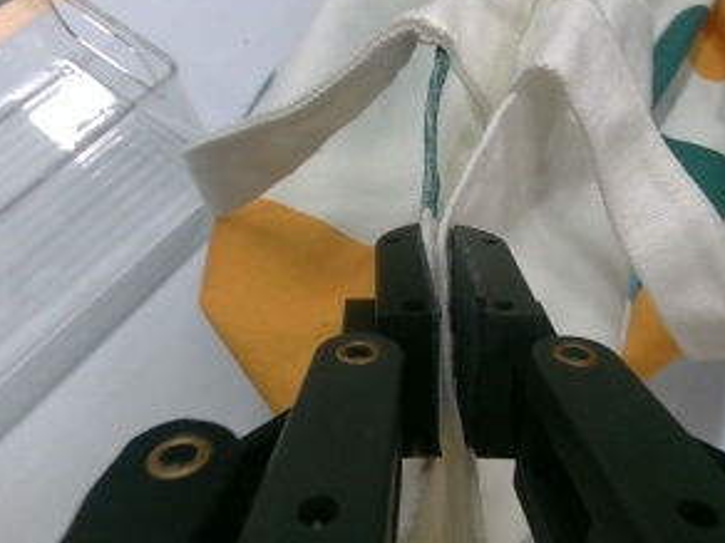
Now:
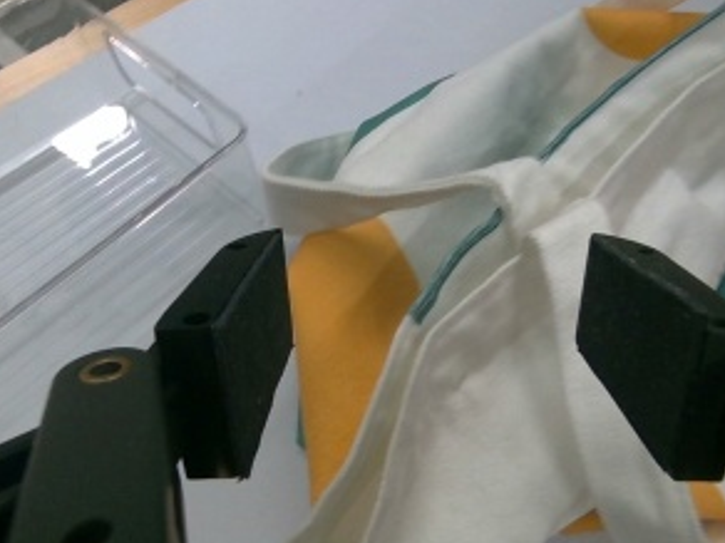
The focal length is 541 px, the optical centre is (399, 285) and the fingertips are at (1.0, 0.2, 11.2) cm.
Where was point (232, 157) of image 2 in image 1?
[164, 94]
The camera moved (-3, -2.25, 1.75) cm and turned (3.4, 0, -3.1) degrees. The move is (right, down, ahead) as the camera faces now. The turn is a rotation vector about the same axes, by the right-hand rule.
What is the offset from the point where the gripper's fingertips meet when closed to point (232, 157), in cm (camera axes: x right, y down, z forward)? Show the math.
In image 1: (164, 94)
Lens distortion: small
With the camera's turn undone = (164, 94) rotated by (-3.4, 0, 3.1) degrees = (178, 117)
Shift in x = 178 - 232 = -54 px
Pixels from centre = 178 - 399 = -221 px
Depth = (focal length · move right - pixels from centre · move ahead) / shift = (541 · (-3) - (-221) · 1.75) / (-54) = (-1623 - (-386.75)) / (-54) = -1236.25 / (-54) = 22.9 cm
Right of the camera = (x - centre x) · depth / focal length = (232 - 399) · 22.9 / 541 = -7.1 cm
Down from the camera = (y - centre y) · depth / focal length = (157 - 285) · 22.9 / 541 = -5.4 cm
Offset = (right, down, depth) - fingertips = (-7.1, -5.4, 22.9) - (1.0, 0.2, 11.2) = (-8.1, -5.6, 11.7) cm
Between the fingers? no
